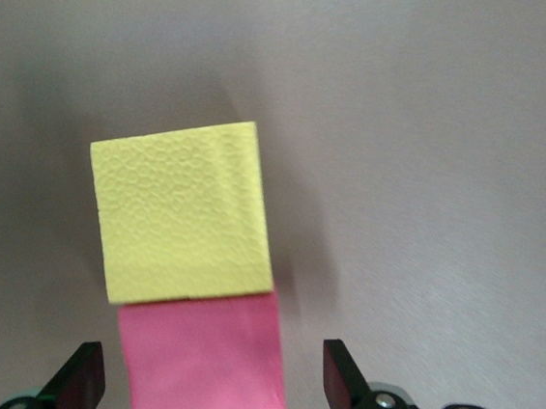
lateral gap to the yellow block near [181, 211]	0.010 m to the left
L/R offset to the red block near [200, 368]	0.004 m to the left
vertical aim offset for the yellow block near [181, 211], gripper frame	0.062 m up
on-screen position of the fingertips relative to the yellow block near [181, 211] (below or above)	below
